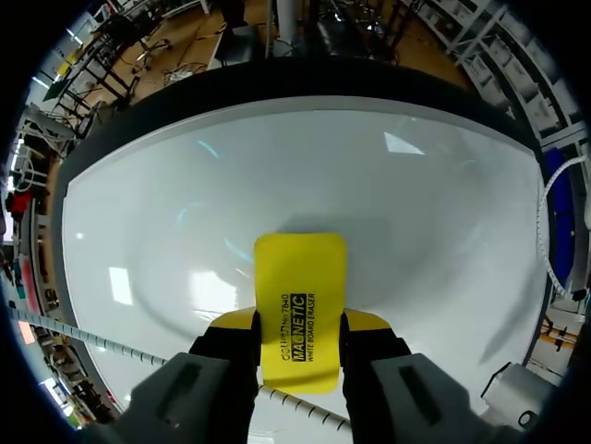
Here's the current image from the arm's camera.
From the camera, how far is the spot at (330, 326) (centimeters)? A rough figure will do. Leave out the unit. 9
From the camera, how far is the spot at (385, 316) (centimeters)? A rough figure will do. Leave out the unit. 12
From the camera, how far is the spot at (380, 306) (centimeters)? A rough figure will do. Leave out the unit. 12
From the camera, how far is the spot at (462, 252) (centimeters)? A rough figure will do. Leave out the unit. 13
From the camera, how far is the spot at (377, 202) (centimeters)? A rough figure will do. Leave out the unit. 13
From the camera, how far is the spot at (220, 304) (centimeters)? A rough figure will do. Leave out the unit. 12
